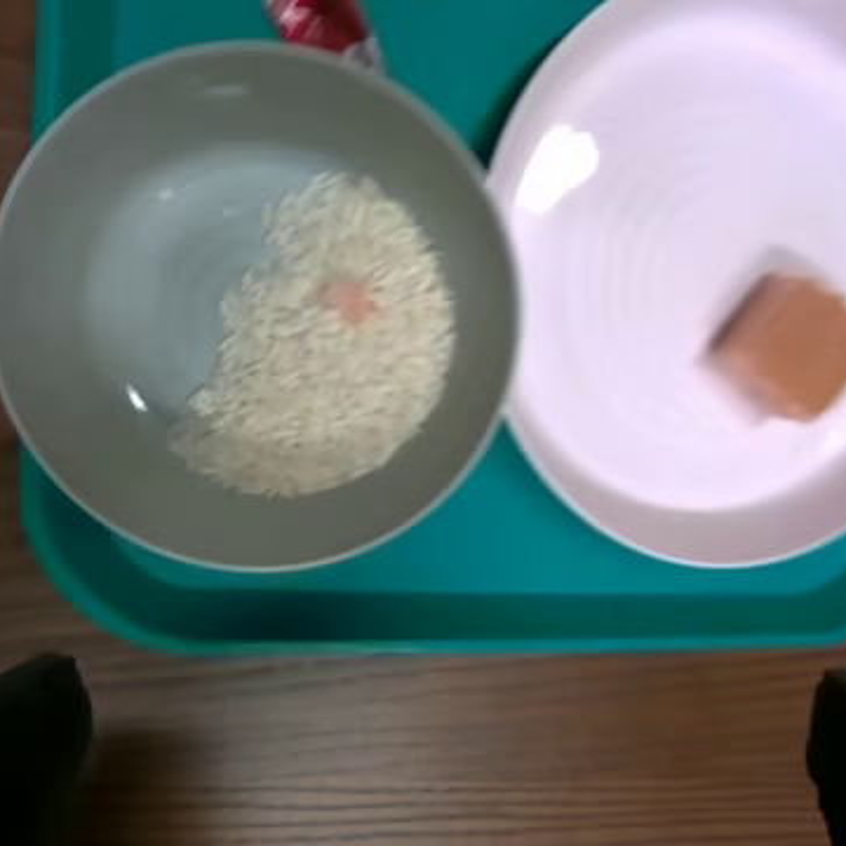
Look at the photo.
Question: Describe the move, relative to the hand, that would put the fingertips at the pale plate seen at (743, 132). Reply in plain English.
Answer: 95 mm to the right, 49 mm up and 192 mm forward in the gripper frame.

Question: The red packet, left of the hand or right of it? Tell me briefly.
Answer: Confirmed: left.

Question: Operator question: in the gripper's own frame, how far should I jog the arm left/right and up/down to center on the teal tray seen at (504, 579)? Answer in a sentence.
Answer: The sideways and vertical offset from the gripper's axis to the teal tray seen at (504, 579) is 18 mm to the right and 82 mm down.

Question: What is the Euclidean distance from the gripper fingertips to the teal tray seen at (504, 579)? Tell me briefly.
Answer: Around 156 mm to the teal tray.

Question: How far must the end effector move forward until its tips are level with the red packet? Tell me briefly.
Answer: Around 157 mm to go.

